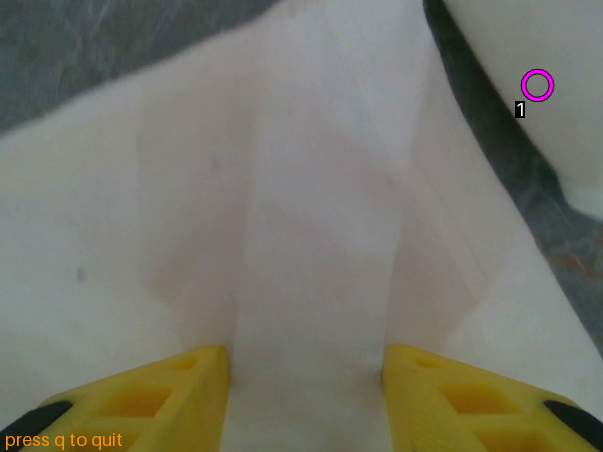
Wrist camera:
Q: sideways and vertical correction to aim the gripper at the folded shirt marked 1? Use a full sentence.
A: The alignment correction needed for the folded shirt marked 1 in the end effector's frame is 4.7 centimeters right and 6.5 centimeters up.
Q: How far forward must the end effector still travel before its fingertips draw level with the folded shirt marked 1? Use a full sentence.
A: Looking down the gripper's axis, the fingertips are behind the folded shirt marked 1 by 1.0 centimeters.
